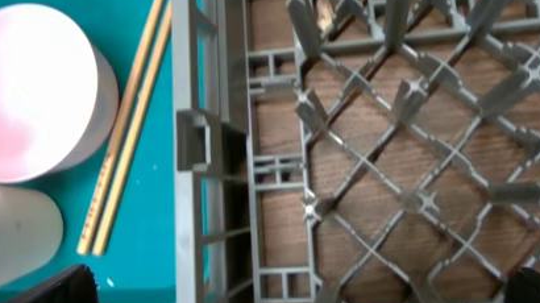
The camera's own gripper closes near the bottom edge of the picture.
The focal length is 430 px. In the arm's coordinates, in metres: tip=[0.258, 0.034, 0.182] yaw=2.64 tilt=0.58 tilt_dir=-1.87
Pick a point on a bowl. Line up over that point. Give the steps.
Bowl: pixel (27, 81)
Going straight down, the gripper lands at: (337, 225)
Error right in the image ≈ -0.221 m
Error up in the image ≈ 0.100 m
Image right, in the arm's axes = (cos(yaw), sin(yaw)) = (cos(2.64), sin(2.64)) = (-0.877, 0.481)
Image up, in the arm's axes = (-sin(yaw), cos(yaw)) = (-0.481, -0.877)
Move = error right × image right + error up × image up = -0.221 × (-0.877, 0.481) + 0.100 × (-0.481, -0.877) = (0.146, -0.194) m
Goal = tip + move = (0.258, 0.034) + (0.146, -0.194) = (0.404, -0.160) m
Distance to move = √(0.146² + (-0.194)²) = 0.243 m
Lined up before moving (within 0.02 m)? 0.243 ≥ 0.02, so no
